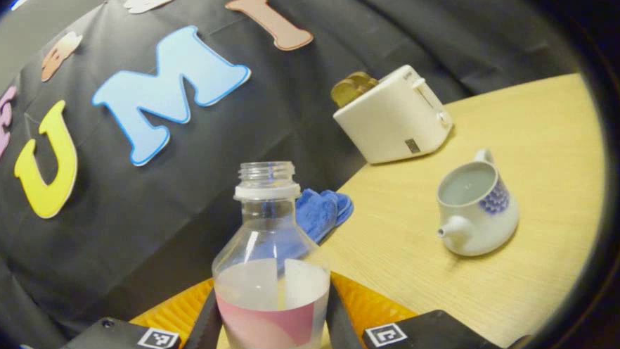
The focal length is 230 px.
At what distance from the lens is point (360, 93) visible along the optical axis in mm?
430

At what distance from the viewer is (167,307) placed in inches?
2.84

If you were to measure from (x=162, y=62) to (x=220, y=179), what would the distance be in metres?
0.410

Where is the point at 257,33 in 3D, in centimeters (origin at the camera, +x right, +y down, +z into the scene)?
(-13.1, -48.3, 53.8)

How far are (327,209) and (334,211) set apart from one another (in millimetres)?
20

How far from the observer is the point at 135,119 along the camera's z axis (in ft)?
1.359

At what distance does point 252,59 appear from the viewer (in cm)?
52.3

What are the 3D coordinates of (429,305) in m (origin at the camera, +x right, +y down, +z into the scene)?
(0.115, 0.128, 0.147)

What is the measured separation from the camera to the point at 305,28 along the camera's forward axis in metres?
0.598

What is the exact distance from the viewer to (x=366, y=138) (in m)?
0.494

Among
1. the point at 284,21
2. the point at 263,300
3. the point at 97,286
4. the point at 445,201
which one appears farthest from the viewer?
the point at 284,21

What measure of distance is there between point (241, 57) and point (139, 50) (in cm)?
32.4

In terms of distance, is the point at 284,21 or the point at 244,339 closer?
the point at 244,339

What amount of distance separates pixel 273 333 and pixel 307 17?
88.5 cm

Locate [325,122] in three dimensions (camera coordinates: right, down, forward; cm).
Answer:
(4.5, -15.5, 58.3)

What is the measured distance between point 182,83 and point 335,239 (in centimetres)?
54.0

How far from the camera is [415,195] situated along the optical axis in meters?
0.335

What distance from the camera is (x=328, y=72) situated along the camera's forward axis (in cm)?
60.5

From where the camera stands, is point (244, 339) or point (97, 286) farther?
point (97, 286)

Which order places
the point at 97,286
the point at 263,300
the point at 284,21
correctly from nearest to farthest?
the point at 263,300, the point at 97,286, the point at 284,21

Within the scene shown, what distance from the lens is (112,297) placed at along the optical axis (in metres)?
0.369

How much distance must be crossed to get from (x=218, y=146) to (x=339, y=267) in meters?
0.390
